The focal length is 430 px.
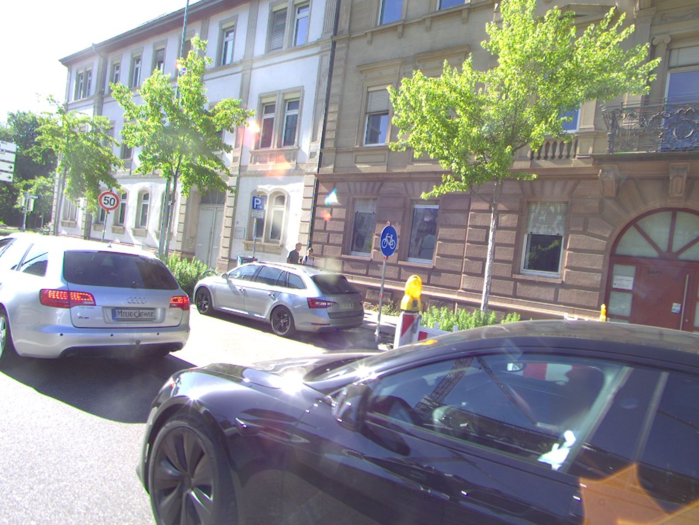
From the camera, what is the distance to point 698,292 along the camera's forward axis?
934cm

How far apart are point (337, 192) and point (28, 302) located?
11437 millimetres

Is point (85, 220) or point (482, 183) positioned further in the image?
point (85, 220)

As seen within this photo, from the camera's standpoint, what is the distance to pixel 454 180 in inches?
306

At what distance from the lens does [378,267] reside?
14.0 m

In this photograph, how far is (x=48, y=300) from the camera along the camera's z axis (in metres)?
4.50

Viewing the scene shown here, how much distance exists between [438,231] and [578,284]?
163 inches

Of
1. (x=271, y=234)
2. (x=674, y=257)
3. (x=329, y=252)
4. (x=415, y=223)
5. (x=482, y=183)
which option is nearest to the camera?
(x=482, y=183)

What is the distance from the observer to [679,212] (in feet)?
31.8

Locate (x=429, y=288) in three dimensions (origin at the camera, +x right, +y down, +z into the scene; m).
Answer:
(2.41, 0.76, 12.82)

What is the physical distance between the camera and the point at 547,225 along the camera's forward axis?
10981mm

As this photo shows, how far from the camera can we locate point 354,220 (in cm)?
1510

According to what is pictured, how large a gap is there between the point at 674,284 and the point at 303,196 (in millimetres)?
11807

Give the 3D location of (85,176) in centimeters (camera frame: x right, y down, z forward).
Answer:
(-1133, -356, 1953)

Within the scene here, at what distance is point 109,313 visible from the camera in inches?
188

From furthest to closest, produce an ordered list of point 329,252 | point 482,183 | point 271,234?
point 271,234 → point 329,252 → point 482,183

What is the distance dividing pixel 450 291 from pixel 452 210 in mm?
2305

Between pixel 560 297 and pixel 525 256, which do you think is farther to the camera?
pixel 525 256

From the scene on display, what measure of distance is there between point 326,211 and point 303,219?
3.81 feet

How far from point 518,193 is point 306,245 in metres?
7.85

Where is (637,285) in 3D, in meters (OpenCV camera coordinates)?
(7.04, 0.53, 10.08)

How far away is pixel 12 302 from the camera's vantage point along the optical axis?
474 centimetres

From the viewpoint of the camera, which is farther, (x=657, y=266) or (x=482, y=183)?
(x=657, y=266)
